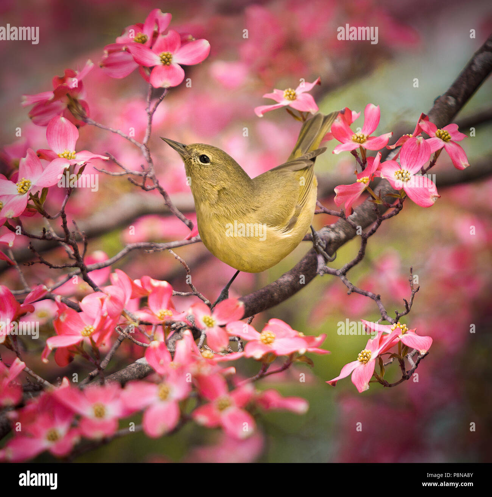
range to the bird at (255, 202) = 0.308 m
